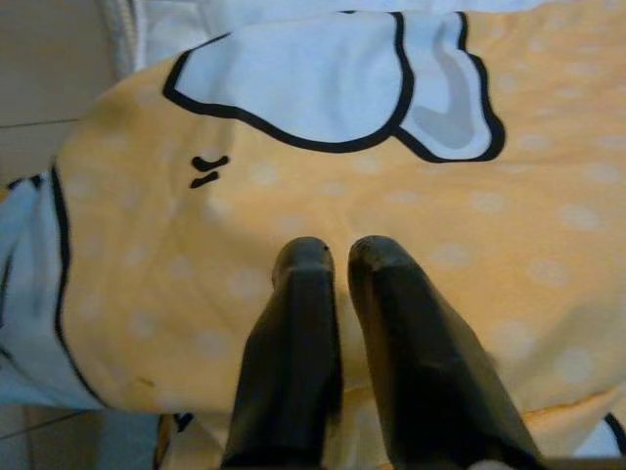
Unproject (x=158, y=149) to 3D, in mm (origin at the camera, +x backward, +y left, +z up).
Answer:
(-177, 70, 37)

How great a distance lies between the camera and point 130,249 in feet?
0.534

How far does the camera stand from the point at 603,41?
0.687ft

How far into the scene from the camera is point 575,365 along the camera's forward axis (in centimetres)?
11.4

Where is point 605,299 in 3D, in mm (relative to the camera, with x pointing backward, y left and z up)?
(-117, -87, -20)

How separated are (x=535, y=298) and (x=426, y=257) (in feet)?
0.107

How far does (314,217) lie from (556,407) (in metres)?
0.096

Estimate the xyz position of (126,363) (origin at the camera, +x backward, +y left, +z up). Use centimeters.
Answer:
(-15.3, 7.3, -5.1)

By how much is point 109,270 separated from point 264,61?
116 millimetres

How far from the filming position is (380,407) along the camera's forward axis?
6.9 centimetres

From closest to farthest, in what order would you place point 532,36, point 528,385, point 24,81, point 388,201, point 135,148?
1. point 528,385
2. point 388,201
3. point 135,148
4. point 532,36
5. point 24,81

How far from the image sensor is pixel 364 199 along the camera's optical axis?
0.151m

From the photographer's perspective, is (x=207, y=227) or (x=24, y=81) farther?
(x=24, y=81)

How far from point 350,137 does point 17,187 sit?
0.186 m

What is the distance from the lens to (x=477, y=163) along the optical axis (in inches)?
6.38

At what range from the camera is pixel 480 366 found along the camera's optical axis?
63mm

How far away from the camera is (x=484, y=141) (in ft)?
0.560

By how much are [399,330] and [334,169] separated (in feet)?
0.369

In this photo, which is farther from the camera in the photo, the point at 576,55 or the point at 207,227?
the point at 576,55

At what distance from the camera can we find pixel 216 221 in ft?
0.495

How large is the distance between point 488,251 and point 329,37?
13.0 centimetres

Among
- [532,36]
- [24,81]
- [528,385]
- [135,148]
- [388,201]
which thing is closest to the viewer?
[528,385]

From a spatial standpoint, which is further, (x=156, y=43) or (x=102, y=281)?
(x=156, y=43)
